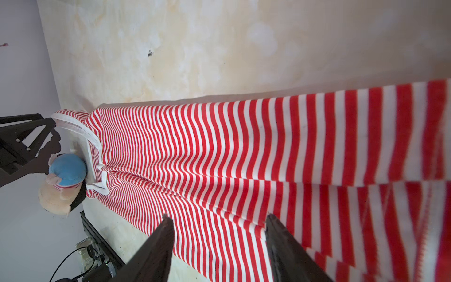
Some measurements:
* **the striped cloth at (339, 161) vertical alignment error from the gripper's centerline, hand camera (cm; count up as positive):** 3.4
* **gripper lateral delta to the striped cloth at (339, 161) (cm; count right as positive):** 6.9
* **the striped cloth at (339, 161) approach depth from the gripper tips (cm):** 1.6
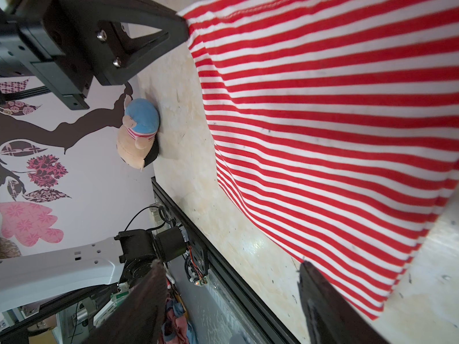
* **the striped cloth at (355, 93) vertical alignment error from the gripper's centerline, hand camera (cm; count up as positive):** 7.3
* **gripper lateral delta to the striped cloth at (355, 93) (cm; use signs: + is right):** 7.1
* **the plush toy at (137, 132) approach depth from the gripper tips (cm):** 36.0
